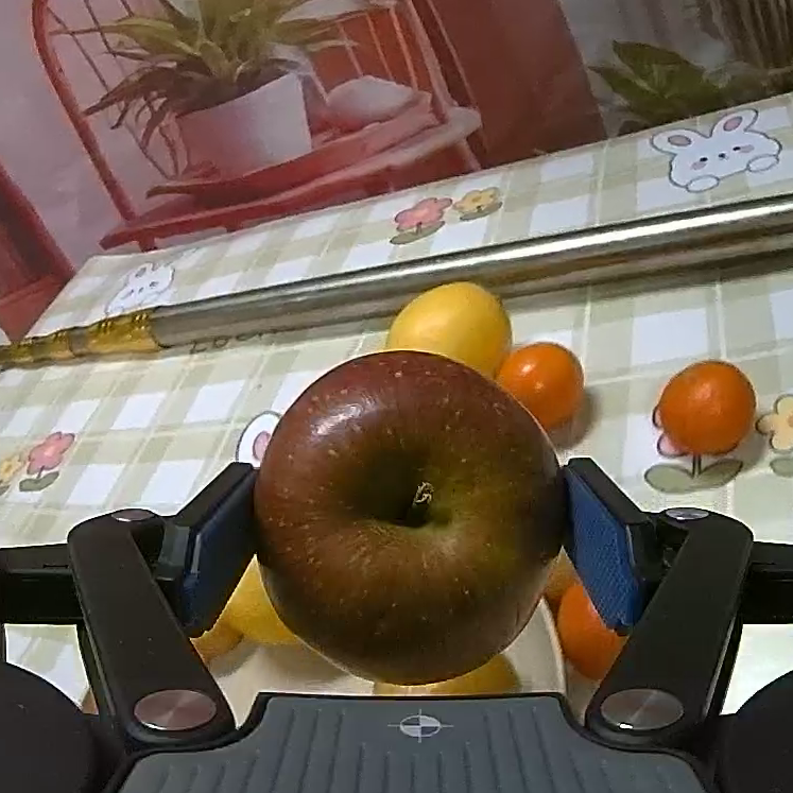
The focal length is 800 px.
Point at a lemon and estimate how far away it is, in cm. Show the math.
Pixel: (461, 323)
Edge pixels: (402, 308), (510, 338)
Size in the image = sqrt((510 - 402)**2 + (338 - 308)**2) = 112 px
Physical size ~ 5.0 cm
Distance = focal length * physical size / size in the image = 800 * 5.0 / 112 = 35.7 cm
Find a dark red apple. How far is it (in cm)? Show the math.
Pixel: (408, 501)
Edge pixels: (342, 666), (468, 367)
Size in the image = sqrt((468 - 342)**2 + (666 - 367)**2) = 324 px
Physical size ~ 5.4 cm
Distance = focal length * physical size / size in the image = 800 * 5.4 / 324 = 13.3 cm
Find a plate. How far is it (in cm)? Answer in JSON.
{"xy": [255, 668], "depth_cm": 28.5}
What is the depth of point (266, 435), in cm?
41.2
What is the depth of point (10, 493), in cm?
46.9
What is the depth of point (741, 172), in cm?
41.8
